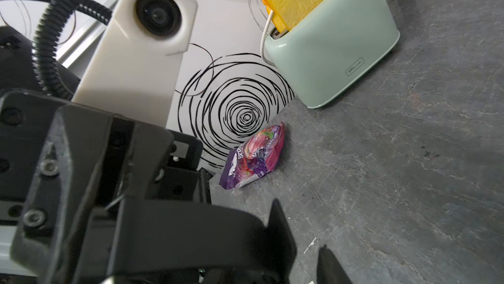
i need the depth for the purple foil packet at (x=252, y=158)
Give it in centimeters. approx. 48.0 centimeters
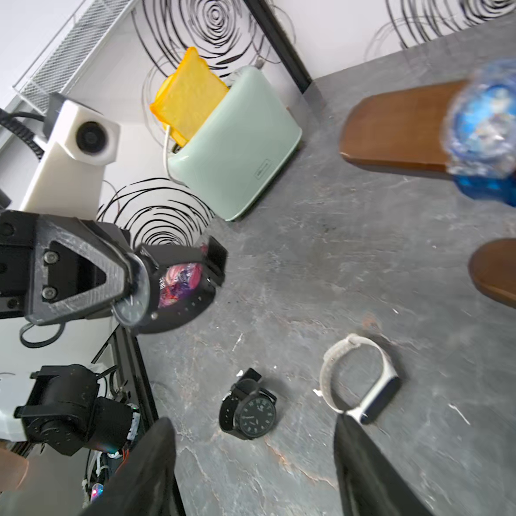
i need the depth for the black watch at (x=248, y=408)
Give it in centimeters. approx. 29.0 centimeters
